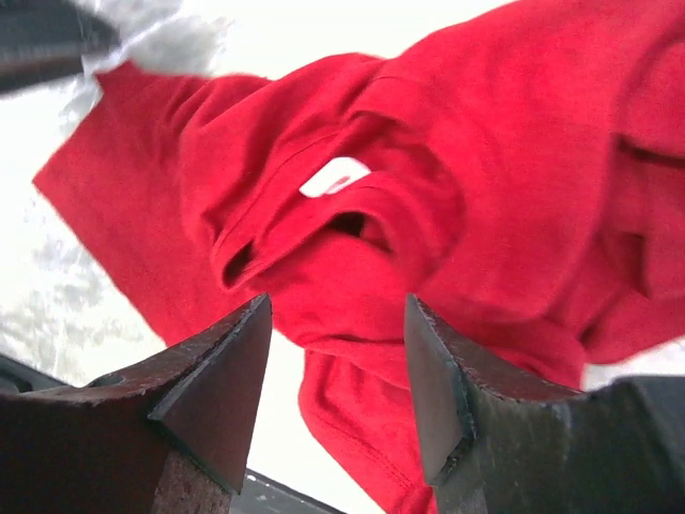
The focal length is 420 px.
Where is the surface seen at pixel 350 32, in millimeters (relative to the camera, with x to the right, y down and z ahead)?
(0, -126, 237)

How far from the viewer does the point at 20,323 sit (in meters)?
0.35

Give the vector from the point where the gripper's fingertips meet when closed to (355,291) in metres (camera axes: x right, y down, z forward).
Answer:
(0.008, 0.000, 0.067)

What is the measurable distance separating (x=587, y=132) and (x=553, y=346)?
94mm

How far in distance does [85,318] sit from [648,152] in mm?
383

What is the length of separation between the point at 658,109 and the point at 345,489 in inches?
11.23

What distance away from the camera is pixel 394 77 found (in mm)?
203

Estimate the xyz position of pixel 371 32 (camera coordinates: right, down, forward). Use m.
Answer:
(0.012, -0.125, 0.234)

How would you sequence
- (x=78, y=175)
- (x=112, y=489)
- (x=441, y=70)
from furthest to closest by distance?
(x=78, y=175)
(x=441, y=70)
(x=112, y=489)

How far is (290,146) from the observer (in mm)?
241

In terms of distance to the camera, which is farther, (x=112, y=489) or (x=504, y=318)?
(x=504, y=318)

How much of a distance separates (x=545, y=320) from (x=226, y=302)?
0.20 m

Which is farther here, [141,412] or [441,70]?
[441,70]

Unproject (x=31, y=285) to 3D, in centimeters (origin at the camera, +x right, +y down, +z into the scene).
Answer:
(-26.1, 2.5, 34.0)

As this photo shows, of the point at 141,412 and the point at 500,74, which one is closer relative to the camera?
the point at 141,412

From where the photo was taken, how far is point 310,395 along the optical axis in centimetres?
25.9

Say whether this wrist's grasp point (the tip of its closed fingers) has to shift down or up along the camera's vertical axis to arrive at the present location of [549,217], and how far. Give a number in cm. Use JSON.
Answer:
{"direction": "up", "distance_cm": 3.4}

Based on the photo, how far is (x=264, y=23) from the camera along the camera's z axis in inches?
9.83

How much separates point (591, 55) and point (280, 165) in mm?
161

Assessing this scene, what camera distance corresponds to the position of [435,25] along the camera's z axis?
0.23 meters

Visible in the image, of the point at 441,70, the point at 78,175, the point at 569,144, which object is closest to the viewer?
the point at 569,144

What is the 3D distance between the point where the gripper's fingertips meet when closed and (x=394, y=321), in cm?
6.4

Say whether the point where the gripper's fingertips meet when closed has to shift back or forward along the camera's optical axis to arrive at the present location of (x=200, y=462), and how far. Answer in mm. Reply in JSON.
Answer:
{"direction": "back", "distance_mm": 67}

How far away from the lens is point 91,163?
0.977 feet

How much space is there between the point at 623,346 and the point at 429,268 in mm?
114

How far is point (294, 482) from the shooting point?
30.3 centimetres

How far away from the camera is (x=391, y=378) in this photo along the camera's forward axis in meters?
0.21
